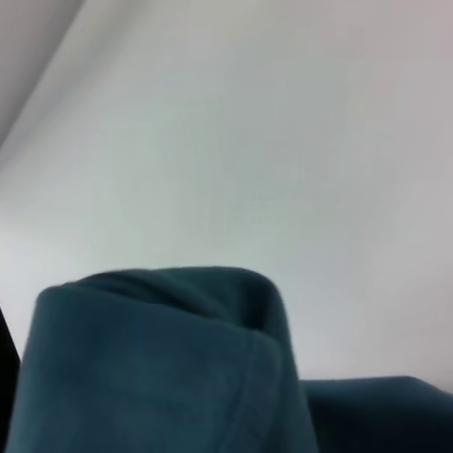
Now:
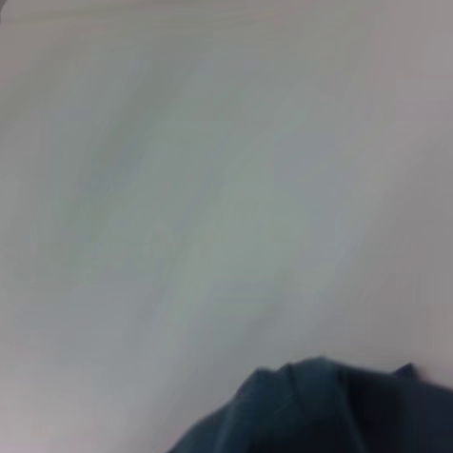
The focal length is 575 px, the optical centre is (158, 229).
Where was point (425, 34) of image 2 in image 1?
out of view
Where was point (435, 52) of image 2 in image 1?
out of view
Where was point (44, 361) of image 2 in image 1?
[307, 221]
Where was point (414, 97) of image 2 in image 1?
out of view
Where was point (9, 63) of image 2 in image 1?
out of view
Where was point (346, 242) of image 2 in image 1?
out of view
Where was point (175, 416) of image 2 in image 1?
out of view
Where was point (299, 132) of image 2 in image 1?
out of view
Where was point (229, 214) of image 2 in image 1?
out of view
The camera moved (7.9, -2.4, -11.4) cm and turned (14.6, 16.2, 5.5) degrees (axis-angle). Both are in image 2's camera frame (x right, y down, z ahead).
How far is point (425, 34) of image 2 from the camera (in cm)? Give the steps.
In image 1: out of view, so can't triangulate
Depth by eye ≈ 36.9 cm
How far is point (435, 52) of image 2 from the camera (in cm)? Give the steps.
In image 1: out of view, so can't triangulate
Depth by eye ≈ 35.8 cm
